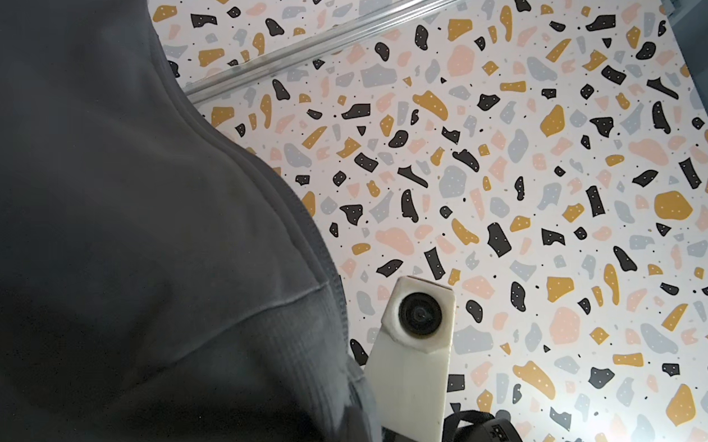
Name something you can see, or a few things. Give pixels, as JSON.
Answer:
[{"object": "jacket", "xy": [31, 214]}]

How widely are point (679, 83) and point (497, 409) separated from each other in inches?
26.61

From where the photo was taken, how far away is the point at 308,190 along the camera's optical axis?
2.373ft

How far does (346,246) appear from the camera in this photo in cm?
70.9

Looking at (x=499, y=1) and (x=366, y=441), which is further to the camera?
(x=499, y=1)

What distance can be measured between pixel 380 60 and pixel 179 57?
1.242 feet

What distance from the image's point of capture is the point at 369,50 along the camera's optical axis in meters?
0.761

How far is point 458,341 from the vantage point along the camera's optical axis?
2.263 feet

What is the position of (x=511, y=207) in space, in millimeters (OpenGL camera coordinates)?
(293, 22, -732)

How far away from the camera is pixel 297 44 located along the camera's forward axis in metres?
0.733

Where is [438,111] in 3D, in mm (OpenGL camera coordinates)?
(163, 198, -751)

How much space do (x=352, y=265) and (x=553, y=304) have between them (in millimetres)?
367

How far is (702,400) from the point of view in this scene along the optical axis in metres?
0.674

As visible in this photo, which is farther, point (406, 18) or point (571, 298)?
point (406, 18)

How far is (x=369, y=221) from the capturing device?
2.355ft

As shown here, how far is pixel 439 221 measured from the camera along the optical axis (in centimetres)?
72.3

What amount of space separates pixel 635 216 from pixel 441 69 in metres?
0.441

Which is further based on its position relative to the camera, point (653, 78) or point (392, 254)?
point (653, 78)
